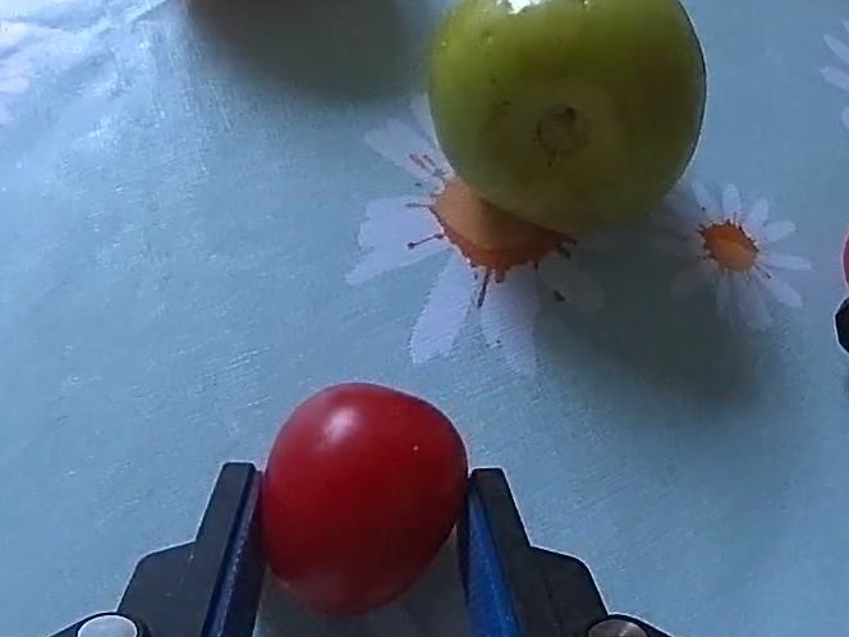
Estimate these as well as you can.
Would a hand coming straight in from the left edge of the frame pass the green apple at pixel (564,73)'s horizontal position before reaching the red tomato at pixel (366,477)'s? No.
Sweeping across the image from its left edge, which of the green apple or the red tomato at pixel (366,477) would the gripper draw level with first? The red tomato.
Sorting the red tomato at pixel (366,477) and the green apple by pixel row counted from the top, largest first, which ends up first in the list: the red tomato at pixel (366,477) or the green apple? The red tomato.
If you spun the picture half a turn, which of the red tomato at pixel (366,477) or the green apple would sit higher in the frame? The red tomato.
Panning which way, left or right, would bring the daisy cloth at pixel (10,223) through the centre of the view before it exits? Left.
